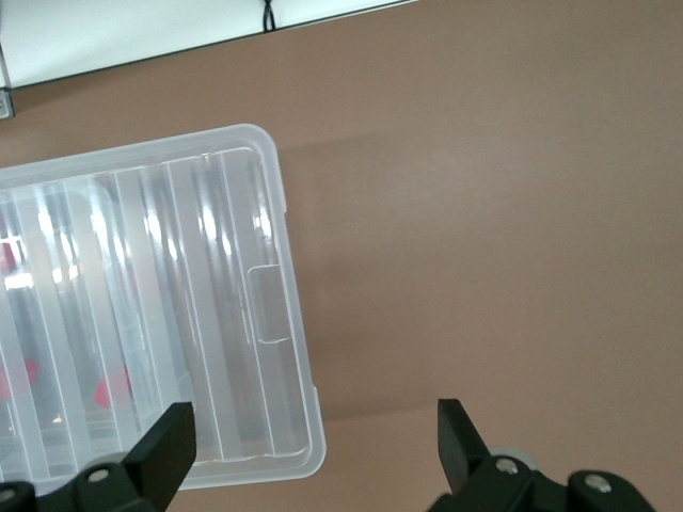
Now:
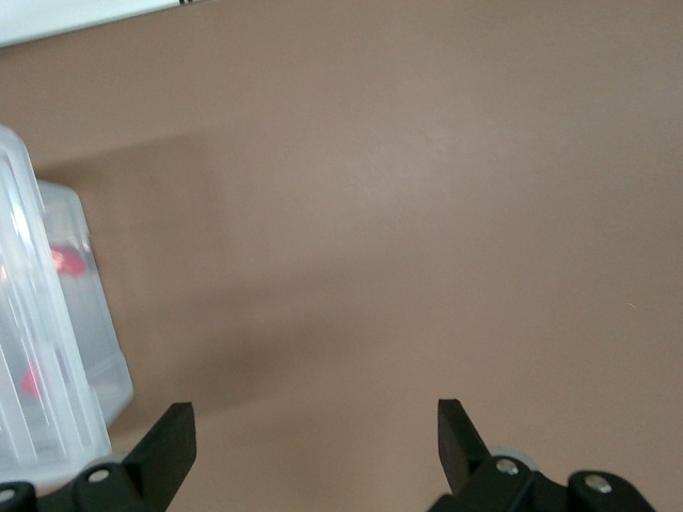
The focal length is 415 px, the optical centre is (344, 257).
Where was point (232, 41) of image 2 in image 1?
[313, 69]
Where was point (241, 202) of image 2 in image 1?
[314, 227]
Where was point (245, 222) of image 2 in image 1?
[317, 247]
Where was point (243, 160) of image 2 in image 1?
[318, 186]
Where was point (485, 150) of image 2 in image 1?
[564, 185]
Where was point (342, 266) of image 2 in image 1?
[411, 295]
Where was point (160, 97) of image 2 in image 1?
[240, 122]
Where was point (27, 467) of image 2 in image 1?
hidden
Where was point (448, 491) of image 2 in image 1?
on the gripper
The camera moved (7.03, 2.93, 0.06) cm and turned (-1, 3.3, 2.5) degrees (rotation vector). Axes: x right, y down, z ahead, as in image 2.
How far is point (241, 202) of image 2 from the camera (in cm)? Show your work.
Same point in image 1: (314, 227)
Lens distortion: small
With the camera's turn undone = (314, 227) rotated by (1, -3.3, -2.5) degrees = (288, 221)
Disparity in x = 288 - 241 = 47 px
Pixels from centre = 288 - 344 = -56 px
Depth = (focal length * move right - pixels from centre * move ahead) / disparity = (415 * 7.03 - (-56) * 0.06) / 47 = (2917.45 - (-3.36)) / 47 = 2920.81 / 47 = 62.1 cm
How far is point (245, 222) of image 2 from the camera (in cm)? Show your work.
Same point in image 1: (317, 247)
Lens distortion: small
With the camera's turn undone = (317, 247) rotated by (1, -3.3, -2.5) degrees = (292, 241)
Disparity in x = 292 - 245 = 47 px
Pixels from centre = 292 - 344 = -52 px
Depth = (focal length * move right - pixels from centre * move ahead) / disparity = (415 * 7.03 - (-52) * 0.06) / 47 = (2917.45 - (-3.12)) / 47 = 2920.57 / 47 = 62.1 cm
